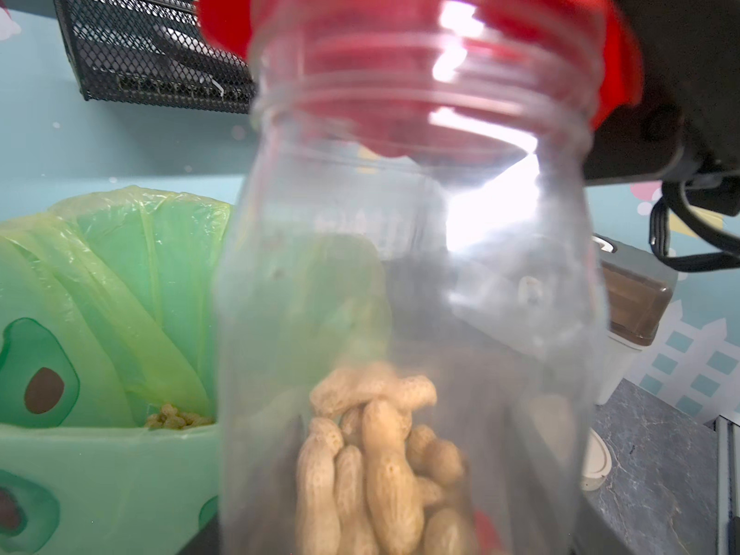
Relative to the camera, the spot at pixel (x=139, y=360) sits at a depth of 26.1cm.
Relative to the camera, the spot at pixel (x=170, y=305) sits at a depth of 28.7cm.
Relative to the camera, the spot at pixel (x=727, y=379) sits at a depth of 47.2cm.
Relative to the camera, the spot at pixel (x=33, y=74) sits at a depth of 39.2cm.
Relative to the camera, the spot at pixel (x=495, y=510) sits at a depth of 6.1cm.
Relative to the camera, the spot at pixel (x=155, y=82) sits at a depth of 31.3cm.
